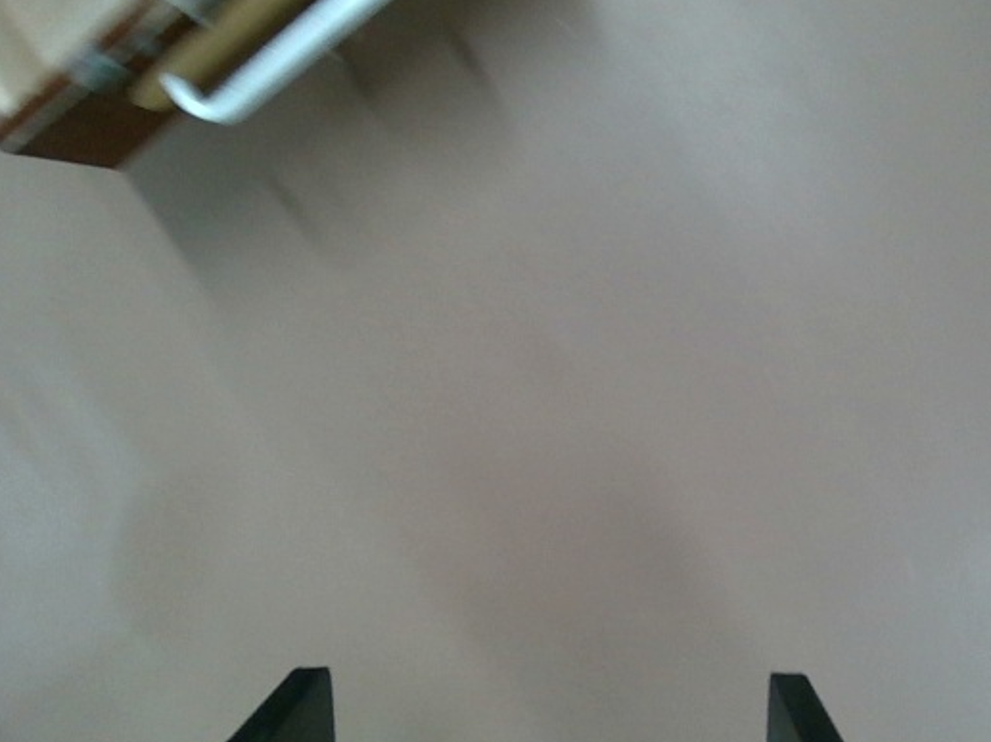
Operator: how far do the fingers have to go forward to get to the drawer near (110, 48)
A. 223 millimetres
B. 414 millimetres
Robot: A
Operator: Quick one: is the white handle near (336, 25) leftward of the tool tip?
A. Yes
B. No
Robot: A
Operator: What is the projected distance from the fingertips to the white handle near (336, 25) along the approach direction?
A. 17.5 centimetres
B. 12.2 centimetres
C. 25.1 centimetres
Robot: C
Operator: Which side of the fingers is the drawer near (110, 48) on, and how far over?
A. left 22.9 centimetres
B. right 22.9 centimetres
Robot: A
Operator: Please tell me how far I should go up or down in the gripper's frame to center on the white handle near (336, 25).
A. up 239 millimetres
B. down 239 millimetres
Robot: A
